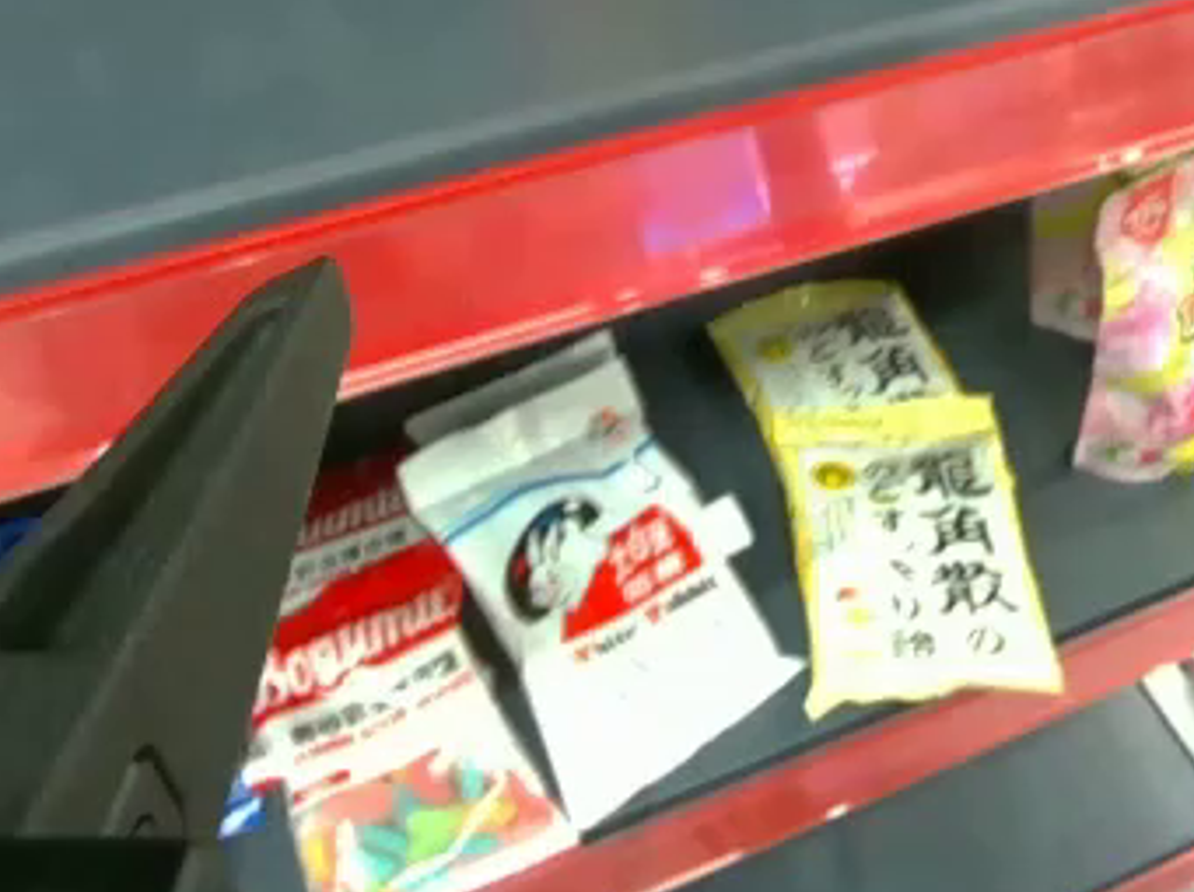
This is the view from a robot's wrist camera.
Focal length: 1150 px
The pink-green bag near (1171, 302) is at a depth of 23.9 inches.
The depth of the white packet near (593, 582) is 23.8 inches.
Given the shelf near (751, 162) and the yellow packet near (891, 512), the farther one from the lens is the yellow packet.
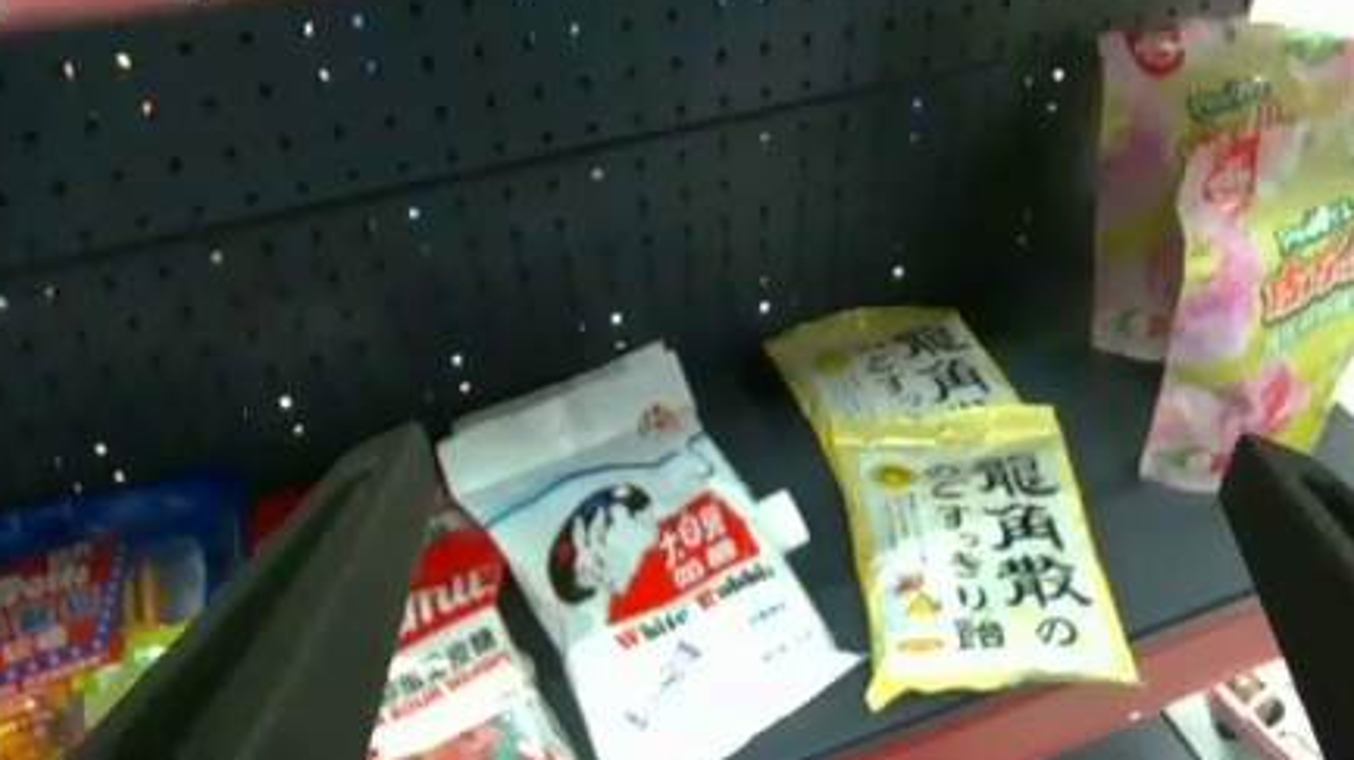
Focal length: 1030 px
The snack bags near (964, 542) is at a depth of 21.4 inches.
